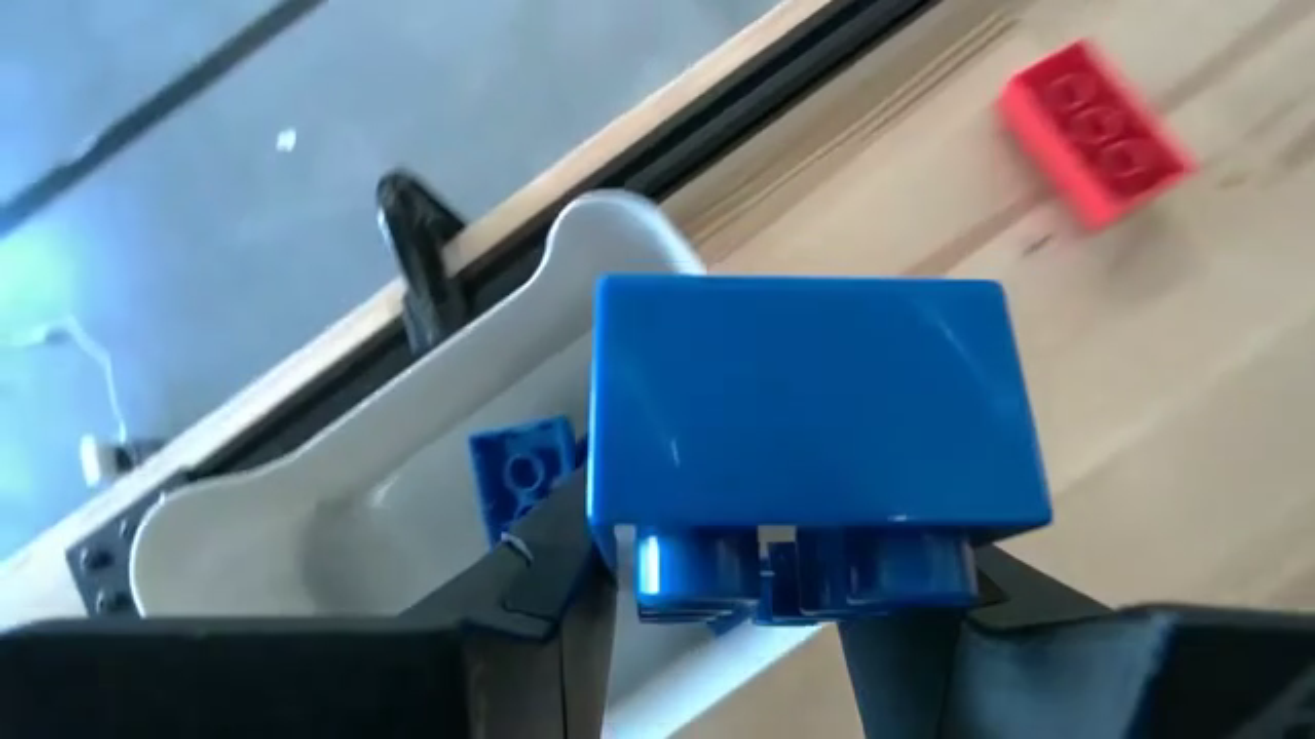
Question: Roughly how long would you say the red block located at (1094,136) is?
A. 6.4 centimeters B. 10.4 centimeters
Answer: A

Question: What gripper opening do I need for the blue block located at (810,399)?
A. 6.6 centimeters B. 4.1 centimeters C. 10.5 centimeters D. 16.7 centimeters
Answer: B

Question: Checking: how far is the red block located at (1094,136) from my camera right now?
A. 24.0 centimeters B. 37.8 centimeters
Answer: A

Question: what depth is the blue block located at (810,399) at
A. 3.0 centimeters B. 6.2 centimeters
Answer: B

